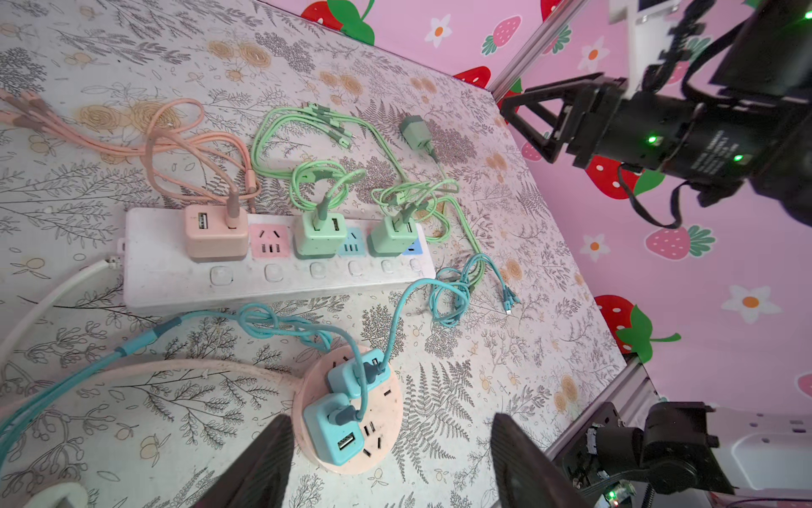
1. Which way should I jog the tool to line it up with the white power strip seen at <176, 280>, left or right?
Left.
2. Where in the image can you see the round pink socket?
<391, 408>
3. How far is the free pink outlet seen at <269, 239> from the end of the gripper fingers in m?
0.228 metres.
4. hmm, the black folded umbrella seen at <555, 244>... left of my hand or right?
Not in view.
